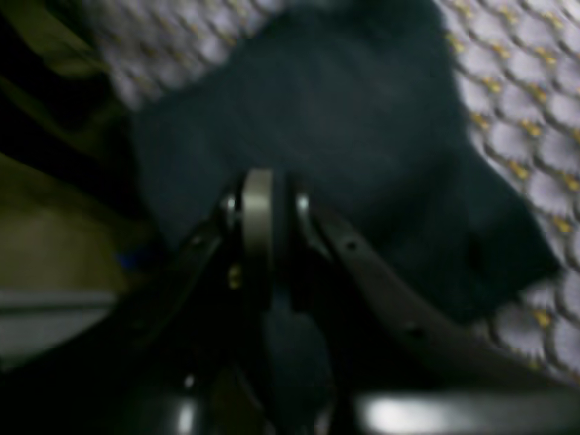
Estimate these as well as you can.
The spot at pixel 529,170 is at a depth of 210 millimeters.
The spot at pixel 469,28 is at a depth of 233 millimeters.
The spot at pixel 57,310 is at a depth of 227 millimeters.
